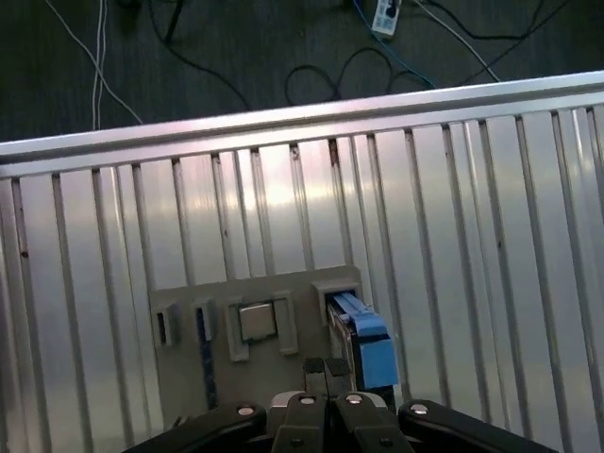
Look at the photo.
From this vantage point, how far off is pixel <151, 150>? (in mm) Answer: Roughly 376 mm.
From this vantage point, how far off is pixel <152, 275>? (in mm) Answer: Roughly 375 mm.
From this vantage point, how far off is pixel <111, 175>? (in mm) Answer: Roughly 373 mm.
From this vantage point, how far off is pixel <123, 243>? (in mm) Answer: Roughly 372 mm.
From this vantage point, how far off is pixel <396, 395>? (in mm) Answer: Roughly 375 mm.
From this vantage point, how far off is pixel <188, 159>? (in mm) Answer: Roughly 377 mm.
